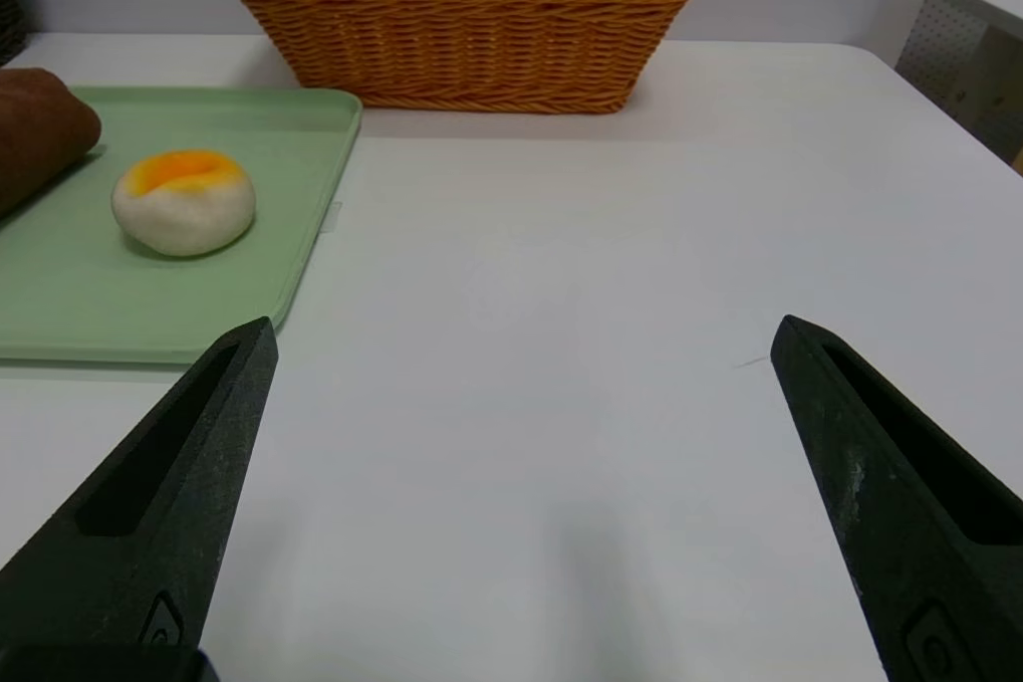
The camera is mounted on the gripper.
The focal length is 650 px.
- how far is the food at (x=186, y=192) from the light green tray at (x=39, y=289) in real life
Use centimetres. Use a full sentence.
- In the real scene, the light green tray at (x=39, y=289) and the food at (x=186, y=192) are separated by 8.1 centimetres, point to point.
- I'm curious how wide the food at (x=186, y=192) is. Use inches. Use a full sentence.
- Edge to edge, the food at (x=186, y=192) spans 2.5 inches.
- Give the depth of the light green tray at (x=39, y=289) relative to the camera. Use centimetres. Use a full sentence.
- Measured from the camera, the light green tray at (x=39, y=289) is 29.6 centimetres away.
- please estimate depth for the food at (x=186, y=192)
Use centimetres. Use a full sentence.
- The range from the camera to the food at (x=186, y=192) is 29.8 centimetres.
